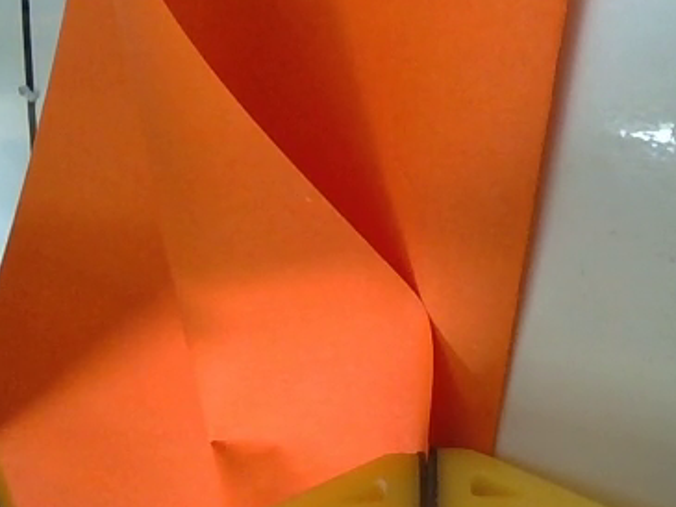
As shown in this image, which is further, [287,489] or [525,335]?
[287,489]

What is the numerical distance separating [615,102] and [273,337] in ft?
0.181

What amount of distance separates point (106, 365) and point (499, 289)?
0.075 metres

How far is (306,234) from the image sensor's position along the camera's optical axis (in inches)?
3.73

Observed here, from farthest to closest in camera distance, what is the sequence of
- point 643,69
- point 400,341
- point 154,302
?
1. point 154,302
2. point 400,341
3. point 643,69

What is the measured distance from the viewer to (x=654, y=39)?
0.066 metres

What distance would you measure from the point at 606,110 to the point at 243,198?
0.161 feet

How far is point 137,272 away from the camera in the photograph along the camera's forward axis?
0.398 ft

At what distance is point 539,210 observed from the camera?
7.9 centimetres

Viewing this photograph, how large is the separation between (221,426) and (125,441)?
0.087 feet

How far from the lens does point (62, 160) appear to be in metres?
0.126

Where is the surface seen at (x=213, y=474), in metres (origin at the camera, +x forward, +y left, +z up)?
(0.121, 0.020, -0.035)

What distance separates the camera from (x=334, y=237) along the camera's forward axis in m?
0.093

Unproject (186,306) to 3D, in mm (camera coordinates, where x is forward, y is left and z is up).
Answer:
(112, 22, -8)

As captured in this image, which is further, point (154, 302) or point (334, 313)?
point (154, 302)

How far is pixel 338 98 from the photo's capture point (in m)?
0.093

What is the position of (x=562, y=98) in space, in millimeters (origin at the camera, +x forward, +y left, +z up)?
(75, -24, 16)

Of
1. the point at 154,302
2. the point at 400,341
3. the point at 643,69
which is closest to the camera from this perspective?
the point at 643,69

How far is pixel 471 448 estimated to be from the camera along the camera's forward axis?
9.0 cm

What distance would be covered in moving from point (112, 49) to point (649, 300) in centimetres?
9.0

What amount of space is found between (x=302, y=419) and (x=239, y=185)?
3.3 centimetres

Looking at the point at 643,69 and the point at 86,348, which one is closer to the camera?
the point at 643,69

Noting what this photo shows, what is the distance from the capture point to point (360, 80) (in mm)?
91
